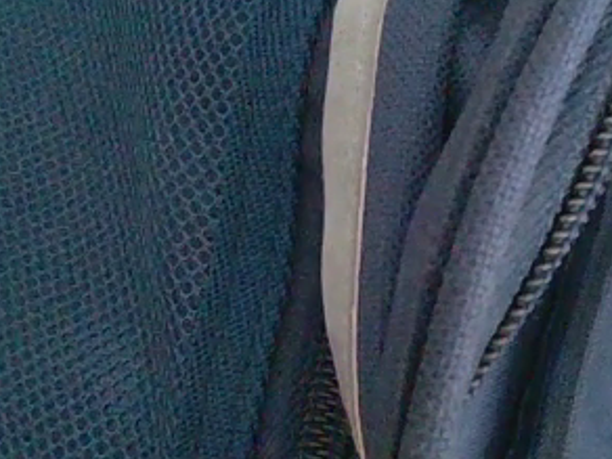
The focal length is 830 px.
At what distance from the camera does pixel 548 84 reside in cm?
7.7

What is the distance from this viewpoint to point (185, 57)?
167 millimetres

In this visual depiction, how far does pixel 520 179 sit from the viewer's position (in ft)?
0.248

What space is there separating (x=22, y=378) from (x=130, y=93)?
0.060 m

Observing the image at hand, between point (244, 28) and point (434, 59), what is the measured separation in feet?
0.216

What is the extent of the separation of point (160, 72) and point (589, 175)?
0.106 m

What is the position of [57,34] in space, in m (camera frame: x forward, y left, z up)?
(0.190, 0.055, 0.043)

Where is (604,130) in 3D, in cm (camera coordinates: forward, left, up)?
(8.6, -3.2, 1.1)

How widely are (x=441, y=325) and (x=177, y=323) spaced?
8.7cm

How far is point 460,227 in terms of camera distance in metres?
0.074

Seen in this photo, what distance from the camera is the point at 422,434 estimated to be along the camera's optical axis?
0.072m

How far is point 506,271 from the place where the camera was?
0.079 meters

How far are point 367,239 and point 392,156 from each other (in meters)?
0.011

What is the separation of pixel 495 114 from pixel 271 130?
3.12 inches

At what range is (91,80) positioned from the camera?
181 millimetres

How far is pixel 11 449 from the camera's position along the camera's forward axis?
159 millimetres

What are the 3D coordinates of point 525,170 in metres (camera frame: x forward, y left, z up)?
(0.076, -0.020, 0.005)

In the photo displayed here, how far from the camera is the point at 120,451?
0.152m
